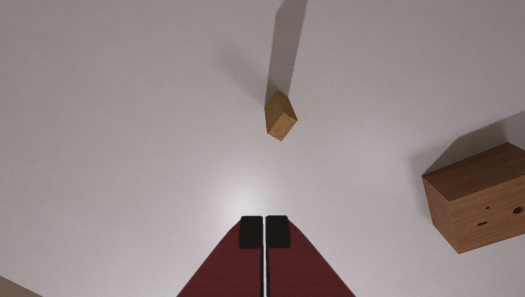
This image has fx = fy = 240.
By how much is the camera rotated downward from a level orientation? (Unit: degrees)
about 61°

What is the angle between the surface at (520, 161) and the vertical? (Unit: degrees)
about 0°

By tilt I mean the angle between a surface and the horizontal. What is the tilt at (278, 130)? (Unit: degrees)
about 0°

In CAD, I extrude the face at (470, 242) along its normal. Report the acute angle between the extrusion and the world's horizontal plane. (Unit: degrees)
about 90°

